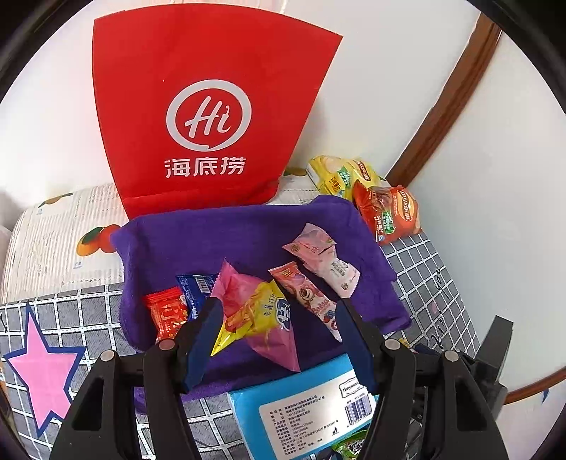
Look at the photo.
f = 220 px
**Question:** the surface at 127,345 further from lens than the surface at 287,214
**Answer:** No.

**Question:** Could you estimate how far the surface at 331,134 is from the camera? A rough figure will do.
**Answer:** 40 cm.

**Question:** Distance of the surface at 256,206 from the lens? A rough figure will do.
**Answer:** 29 cm.

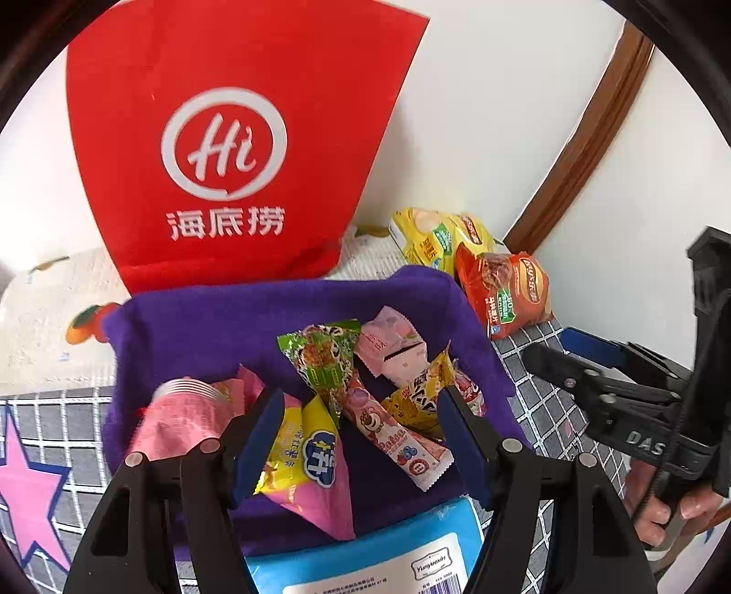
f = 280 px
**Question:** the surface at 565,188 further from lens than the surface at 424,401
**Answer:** Yes.

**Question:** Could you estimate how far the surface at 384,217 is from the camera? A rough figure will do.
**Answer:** 40 cm.

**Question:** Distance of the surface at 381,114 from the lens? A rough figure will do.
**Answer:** 16 cm.

